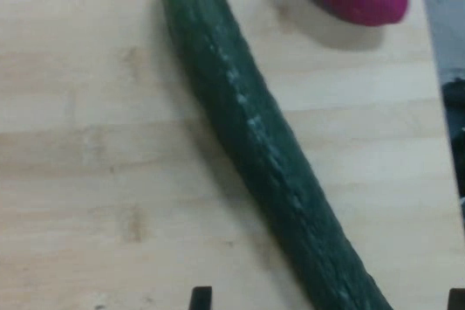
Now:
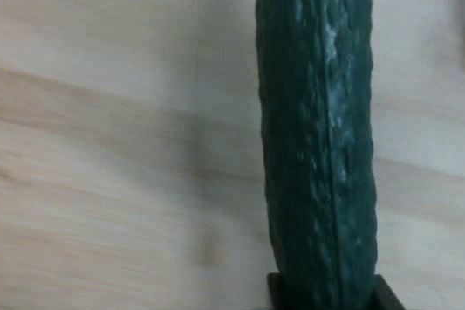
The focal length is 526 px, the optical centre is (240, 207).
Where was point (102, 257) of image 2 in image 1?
[56, 262]
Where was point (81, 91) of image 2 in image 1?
out of view
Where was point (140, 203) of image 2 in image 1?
[74, 210]
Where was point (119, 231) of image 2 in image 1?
[64, 237]
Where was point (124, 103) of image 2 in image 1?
[35, 136]
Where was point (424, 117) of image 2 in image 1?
[270, 75]
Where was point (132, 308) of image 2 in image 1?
[94, 295]
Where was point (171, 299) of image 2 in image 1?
[124, 277]
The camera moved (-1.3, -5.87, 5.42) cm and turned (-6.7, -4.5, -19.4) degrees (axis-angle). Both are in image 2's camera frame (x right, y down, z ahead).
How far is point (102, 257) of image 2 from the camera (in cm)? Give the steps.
Same point in image 1: (56, 262)
Lens distortion: small
Corrected for the turn = (56, 262) rotated by (6.7, 4.5, 19.4) degrees = (103, 145)
Disparity in y = 145 - 257 = -112 px
Pixels from centre = 145 - 207 = -62 px
Depth = (focal length · move down - pixels from centre · move ahead) / disparity = (526 · (-5.87) - (-62) · 5.42) / (-112) = (-3087.62 - (-336.04)) / (-112) = -2751.58 / (-112) = 24.6 cm
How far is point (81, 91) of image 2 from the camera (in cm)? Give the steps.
Same point in image 1: out of view, so can't triangulate
Estimated depth ≈ 24.5 cm
